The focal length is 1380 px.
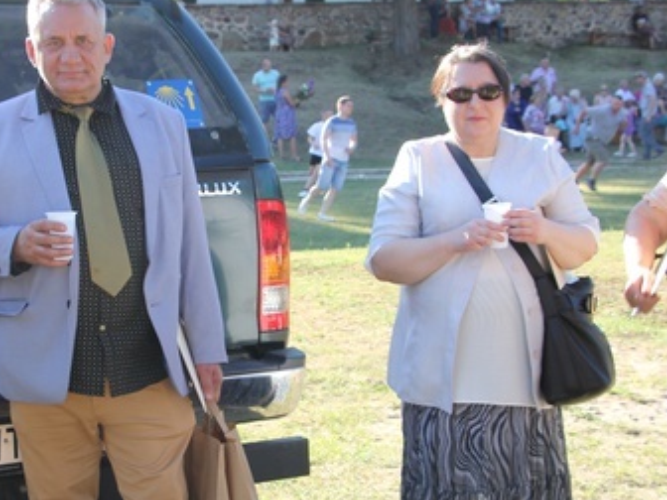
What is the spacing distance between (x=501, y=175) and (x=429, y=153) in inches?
8.8

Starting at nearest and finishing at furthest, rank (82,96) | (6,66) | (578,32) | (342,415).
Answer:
1. (82,96)
2. (6,66)
3. (342,415)
4. (578,32)

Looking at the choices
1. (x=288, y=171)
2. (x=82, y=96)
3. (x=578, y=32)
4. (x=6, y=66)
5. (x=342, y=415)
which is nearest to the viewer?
(x=82, y=96)

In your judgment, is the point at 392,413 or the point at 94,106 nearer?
the point at 94,106

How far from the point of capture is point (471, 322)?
13.5ft

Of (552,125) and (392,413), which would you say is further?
(552,125)

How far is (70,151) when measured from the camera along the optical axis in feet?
12.3

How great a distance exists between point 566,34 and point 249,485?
137ft

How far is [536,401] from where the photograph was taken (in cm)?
411

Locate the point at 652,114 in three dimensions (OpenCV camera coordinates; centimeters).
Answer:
(671, -287, 3015)

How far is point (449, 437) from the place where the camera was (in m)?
4.11

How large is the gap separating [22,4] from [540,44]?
132ft

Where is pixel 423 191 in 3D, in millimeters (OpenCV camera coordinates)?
(268, -175, 4201)

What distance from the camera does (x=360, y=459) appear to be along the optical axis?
637cm

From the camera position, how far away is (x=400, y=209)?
421 cm

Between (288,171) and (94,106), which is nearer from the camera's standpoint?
(94,106)

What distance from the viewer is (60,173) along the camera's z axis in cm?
370

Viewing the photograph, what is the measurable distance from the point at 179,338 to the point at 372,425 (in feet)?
10.8

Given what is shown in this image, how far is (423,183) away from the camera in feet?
13.8

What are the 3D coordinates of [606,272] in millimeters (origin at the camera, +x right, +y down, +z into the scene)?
(2239, 193, 11651)

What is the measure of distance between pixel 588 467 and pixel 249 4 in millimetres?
34080

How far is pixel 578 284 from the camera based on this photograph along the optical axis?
4190 millimetres
